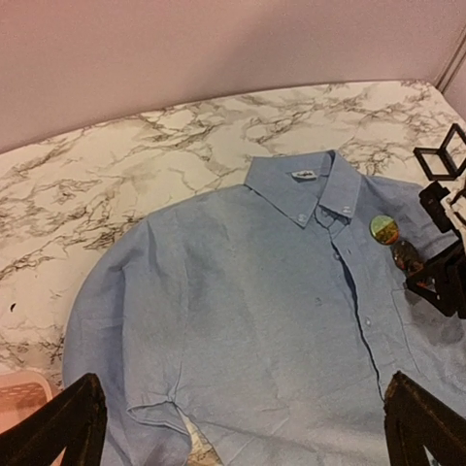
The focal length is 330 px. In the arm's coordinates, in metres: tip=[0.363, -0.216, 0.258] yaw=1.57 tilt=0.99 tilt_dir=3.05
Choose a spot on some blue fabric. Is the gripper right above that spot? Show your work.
Blue fabric: pixel (249, 310)
Spot straight below the gripper: (212, 406)
Offset right in the image: about 0.037 m
Offset up in the image: about 0.103 m
Image right, in the arm's axes = (cos(yaw), sin(yaw)) = (cos(1.57), sin(1.57)) = (0.001, 1.000)
Image up, in the arm's axes = (-sin(yaw), cos(yaw)) = (-1.000, 0.001)
Move = offset right * image right + offset up * image up = 0.037 * (0.001, 1.000) + 0.103 * (-1.000, 0.001) = (-0.103, 0.037) m
Goal = tip + move = (0.363, -0.216) + (-0.103, 0.037) = (0.260, -0.179) m
Distance to move = sqrt((-0.103)^2 + 0.037^2) = 0.109 m
Lined up (within 0.02 m)? 0.109 >= 0.02, so no
